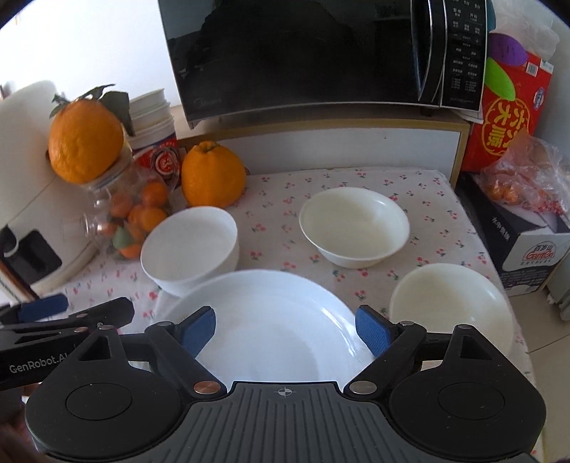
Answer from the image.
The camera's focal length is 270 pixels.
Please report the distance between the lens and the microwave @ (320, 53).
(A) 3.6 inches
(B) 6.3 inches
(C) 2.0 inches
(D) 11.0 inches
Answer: D
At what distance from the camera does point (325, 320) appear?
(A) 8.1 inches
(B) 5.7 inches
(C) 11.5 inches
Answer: A
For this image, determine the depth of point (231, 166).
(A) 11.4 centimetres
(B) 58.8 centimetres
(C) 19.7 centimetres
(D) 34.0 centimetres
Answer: D
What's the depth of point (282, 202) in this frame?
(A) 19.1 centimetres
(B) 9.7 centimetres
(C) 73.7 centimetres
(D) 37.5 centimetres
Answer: D
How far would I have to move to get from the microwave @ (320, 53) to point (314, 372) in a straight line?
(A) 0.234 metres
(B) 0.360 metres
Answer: B
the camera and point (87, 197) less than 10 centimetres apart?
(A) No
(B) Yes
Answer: A
